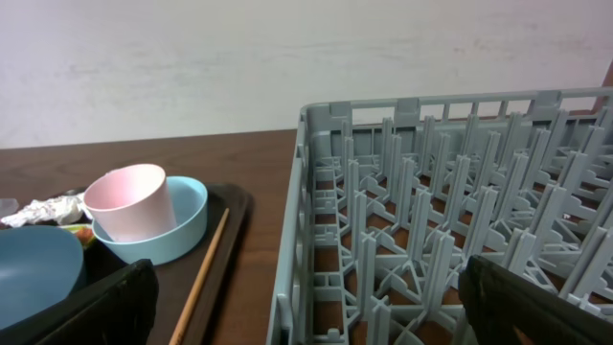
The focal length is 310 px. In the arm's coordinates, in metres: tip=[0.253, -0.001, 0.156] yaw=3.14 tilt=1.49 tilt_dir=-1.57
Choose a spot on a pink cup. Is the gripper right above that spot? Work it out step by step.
Pink cup: pixel (147, 220)
Going straight down, the gripper lands: below the picture
Error right in the picture ≈ -0.156 m
Error up in the picture ≈ 0.166 m
Picture right, in the arm's axes = (cos(yaw), sin(yaw)) = (cos(3.14), sin(3.14)) = (-1.000, 0.002)
Picture up, in the arm's axes = (-sin(yaw), cos(yaw)) = (-0.002, -1.000)
Move = error right * picture right + error up * picture up = -0.156 * (-1.000, 0.002) + 0.166 * (-0.002, -1.000) = (0.156, -0.166) m
New position = tip + move = (0.253, -0.001) + (0.156, -0.166) = (0.409, -0.167) m
Distance to move = sqrt(0.156^2 + (-0.166)^2) = 0.228 m
Lined up (within 0.02 m)? 0.228 >= 0.02, so no
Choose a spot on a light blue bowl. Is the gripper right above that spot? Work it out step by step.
Light blue bowl: pixel (163, 248)
Going straight down, the gripper lands: below the picture
Error right in the picture ≈ -0.153 m
Error up in the picture ≈ 0.166 m
Picture right, in the arm's axes = (cos(yaw), sin(yaw)) = (cos(3.14), sin(3.14)) = (-1.000, 0.002)
Picture up, in the arm's axes = (-sin(yaw), cos(yaw)) = (-0.002, -1.000)
Move = error right * picture right + error up * picture up = -0.153 * (-1.000, 0.002) + 0.166 * (-0.002, -1.000) = (0.153, -0.166) m
New position = tip + move = (0.253, -0.001) + (0.153, -0.166) = (0.406, -0.167) m
Distance to move = sqrt(0.153^2 + (-0.166)^2) = 0.226 m
Lined up (within 0.02 m)? 0.226 >= 0.02, so no
